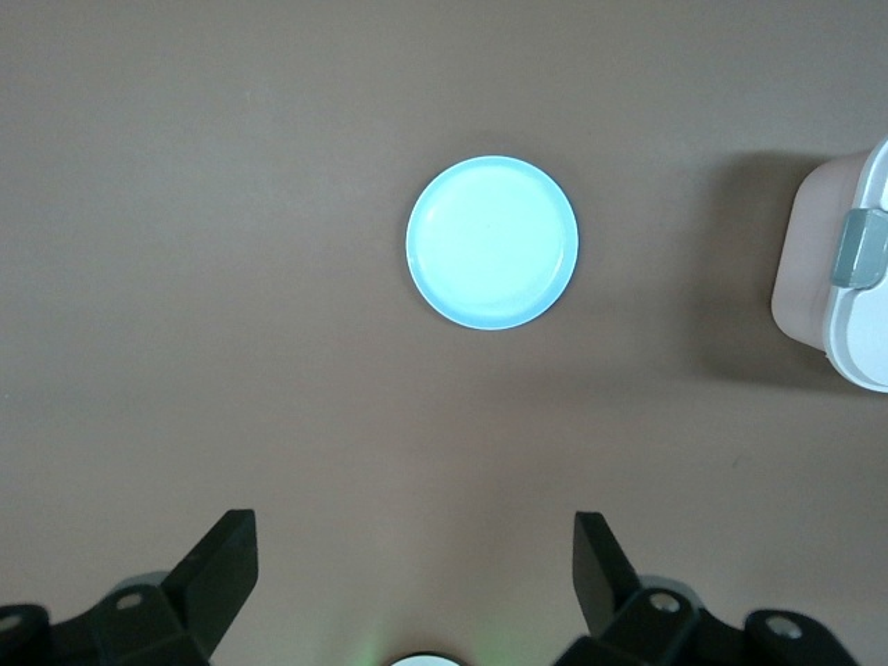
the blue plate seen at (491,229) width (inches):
7.3
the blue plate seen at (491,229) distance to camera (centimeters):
59.1
